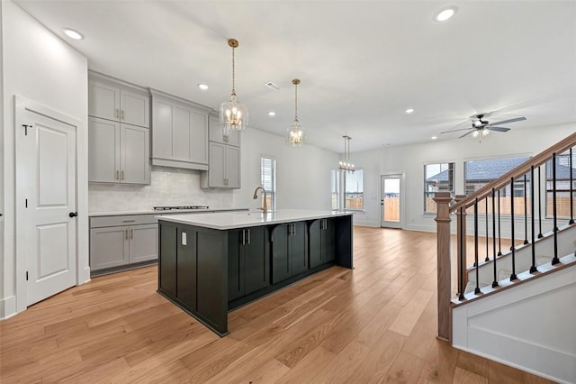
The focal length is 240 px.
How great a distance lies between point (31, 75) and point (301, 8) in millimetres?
2949

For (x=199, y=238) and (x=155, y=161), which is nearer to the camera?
(x=199, y=238)

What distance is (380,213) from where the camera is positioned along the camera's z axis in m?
8.99

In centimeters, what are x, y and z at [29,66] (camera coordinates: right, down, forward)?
(-276, -134, 260)

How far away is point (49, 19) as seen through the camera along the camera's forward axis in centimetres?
260

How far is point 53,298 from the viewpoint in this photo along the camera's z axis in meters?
2.79

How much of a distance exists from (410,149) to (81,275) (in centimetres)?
904

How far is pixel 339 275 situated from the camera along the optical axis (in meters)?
3.58

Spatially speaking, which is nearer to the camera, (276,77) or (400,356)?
(400,356)

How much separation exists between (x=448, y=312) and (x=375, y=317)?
2.11ft

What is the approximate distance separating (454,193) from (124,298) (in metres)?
8.68

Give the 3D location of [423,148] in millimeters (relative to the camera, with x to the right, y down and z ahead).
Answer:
(4516, -1455, 8109)

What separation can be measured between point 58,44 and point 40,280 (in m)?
2.74

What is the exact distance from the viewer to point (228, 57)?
10.4 ft

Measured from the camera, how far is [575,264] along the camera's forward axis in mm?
1490

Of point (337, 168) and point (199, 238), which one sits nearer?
point (199, 238)

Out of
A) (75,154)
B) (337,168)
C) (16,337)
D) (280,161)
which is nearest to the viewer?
(16,337)

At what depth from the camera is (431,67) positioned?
3383mm

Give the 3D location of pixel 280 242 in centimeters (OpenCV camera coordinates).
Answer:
(-9, 62, 301)

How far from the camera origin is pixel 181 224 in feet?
8.33

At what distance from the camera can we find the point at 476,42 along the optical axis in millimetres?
2844

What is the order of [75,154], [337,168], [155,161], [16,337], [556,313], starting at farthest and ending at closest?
[337,168], [155,161], [75,154], [16,337], [556,313]

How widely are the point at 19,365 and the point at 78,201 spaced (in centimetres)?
206
